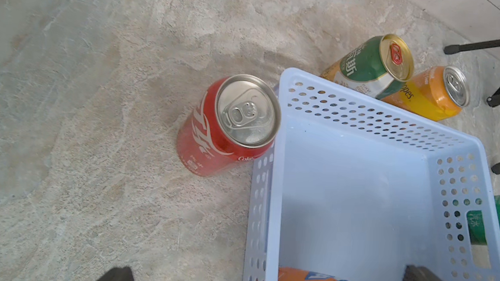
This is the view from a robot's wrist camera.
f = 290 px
if the hand moves 30 cm straight ahead, does it still fall short of the green can at (375, 69)
Return JSON.
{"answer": false}
How far do I need to slide sideways to line up with the green can at (375, 69) in centimeters? Return JSON. Use signs: + is right.
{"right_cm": 11.4}
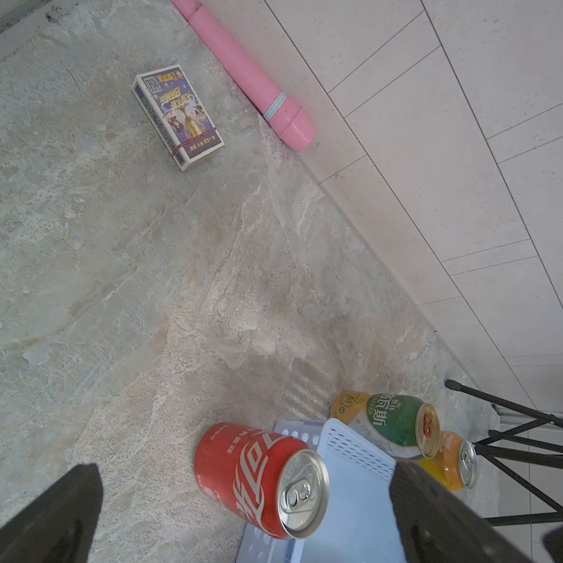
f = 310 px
if the hand moves 10 cm straight ahead, does it still fall short of the green can at (397, 421)
Return JSON.
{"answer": true}
How far do I need to slide sideways to line up with the red can at (262, 474) in centimeters? Return JSON. Use signs: + is right.
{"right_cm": 1.0}
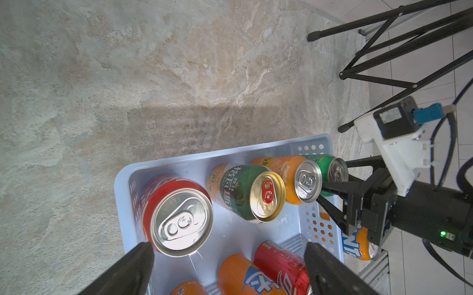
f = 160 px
if the hand moves 20 cm straight ahead, does it still fall short of the yellow-orange can at (299, 171)
Return JSON.
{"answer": false}
How far do I need to slide sideways to line up with the yellow-orange can at (299, 171) in centimeters? Return JSON. Positive means right.
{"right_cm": 8.9}
